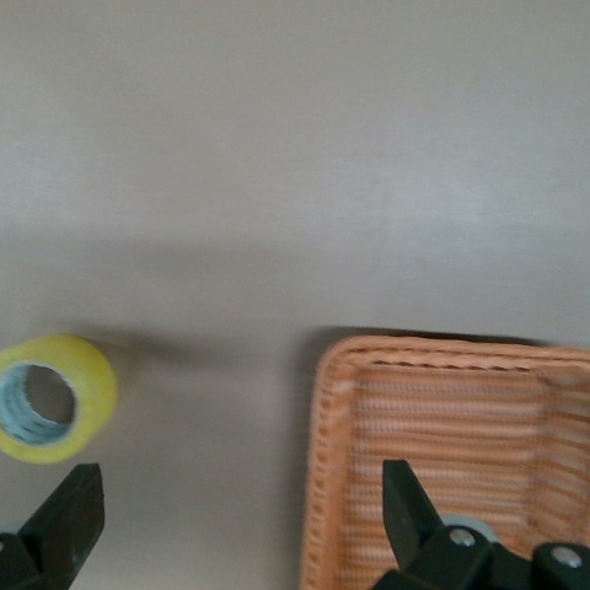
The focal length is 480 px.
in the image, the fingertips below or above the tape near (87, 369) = below
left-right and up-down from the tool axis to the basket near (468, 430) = right: 19 centimetres, then down: 9 centimetres
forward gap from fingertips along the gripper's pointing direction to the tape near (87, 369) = 25 centimetres
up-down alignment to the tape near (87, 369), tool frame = down: 3 centimetres
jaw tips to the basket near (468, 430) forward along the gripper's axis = 26 centimetres
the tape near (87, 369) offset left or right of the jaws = left: 15 centimetres
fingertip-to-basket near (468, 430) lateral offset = right: 19 centimetres
